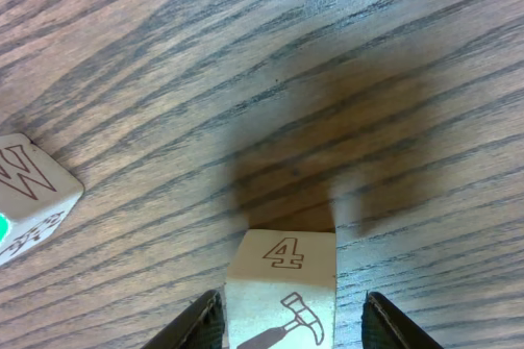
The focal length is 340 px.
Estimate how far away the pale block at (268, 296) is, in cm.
8.8
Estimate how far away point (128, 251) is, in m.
0.127
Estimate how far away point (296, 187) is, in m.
0.110
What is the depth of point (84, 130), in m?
0.113
